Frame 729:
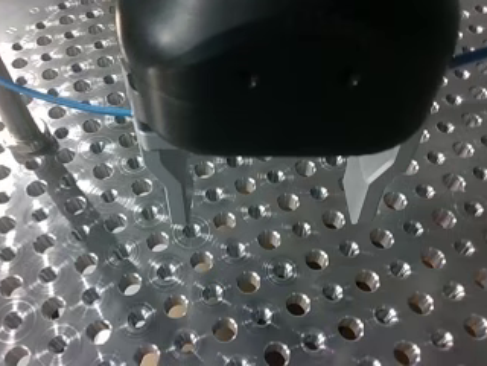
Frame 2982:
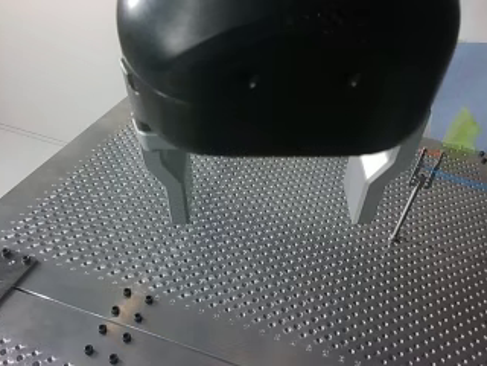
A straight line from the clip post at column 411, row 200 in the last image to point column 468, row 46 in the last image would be 892 mm long.
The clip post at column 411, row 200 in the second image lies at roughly 695 mm from the camera.
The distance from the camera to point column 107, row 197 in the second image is 732 mm.
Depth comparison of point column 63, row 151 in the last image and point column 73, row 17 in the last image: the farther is point column 73, row 17 in the last image.
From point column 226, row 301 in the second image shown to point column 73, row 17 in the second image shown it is 1404 mm.
